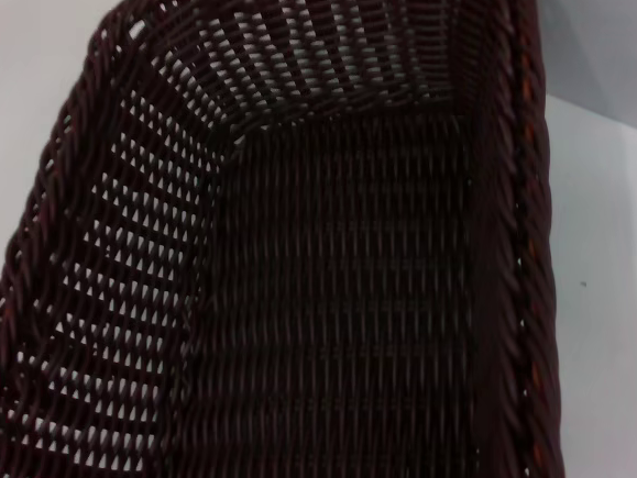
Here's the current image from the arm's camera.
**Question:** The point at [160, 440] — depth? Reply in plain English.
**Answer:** The distance between the lens and the point at [160, 440] is 31.5cm.

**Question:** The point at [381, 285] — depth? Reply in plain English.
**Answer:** The distance between the lens and the point at [381, 285] is 32.0cm.

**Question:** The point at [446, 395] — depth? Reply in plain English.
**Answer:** The distance between the lens and the point at [446, 395] is 29.2cm.

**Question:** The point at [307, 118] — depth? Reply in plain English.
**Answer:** The distance between the lens and the point at [307, 118] is 36.4cm.

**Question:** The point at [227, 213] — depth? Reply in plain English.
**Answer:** The distance between the lens and the point at [227, 213] is 36.0cm.

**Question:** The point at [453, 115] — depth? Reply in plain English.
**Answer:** The distance between the lens and the point at [453, 115] is 34.3cm.

